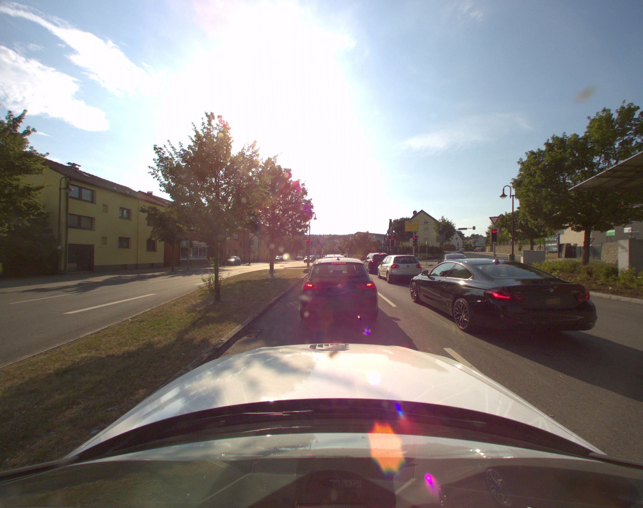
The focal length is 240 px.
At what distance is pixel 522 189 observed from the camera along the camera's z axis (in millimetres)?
13518

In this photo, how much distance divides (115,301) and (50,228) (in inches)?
634

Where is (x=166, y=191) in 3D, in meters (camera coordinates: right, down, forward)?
(-3.86, -1.44, 5.80)

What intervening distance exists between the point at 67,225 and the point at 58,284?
6.80 m

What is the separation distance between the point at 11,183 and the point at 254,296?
14.9 metres

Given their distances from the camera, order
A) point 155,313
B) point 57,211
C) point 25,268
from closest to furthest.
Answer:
point 155,313
point 25,268
point 57,211

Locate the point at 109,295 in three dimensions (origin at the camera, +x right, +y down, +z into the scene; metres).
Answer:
(-8.59, 1.68, 9.55)

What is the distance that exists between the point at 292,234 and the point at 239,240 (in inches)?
1465

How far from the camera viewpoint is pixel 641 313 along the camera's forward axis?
5.73m

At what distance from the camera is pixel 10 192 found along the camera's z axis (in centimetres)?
1197

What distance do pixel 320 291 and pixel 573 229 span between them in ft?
54.4

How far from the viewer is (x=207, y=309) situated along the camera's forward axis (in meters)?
6.14

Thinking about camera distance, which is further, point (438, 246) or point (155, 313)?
point (438, 246)

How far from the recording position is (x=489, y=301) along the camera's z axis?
395 centimetres

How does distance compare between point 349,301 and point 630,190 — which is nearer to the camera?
point 349,301

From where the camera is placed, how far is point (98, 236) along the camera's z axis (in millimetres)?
20130

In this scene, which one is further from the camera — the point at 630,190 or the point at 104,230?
the point at 104,230

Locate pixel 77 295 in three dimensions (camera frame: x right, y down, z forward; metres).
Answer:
(-10.07, 1.70, 9.73)

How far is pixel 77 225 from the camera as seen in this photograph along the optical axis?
18.5m

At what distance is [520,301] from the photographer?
12.7ft

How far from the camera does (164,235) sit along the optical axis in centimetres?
2153

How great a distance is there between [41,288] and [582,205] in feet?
88.7

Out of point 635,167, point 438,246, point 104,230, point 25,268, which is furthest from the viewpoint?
point 438,246
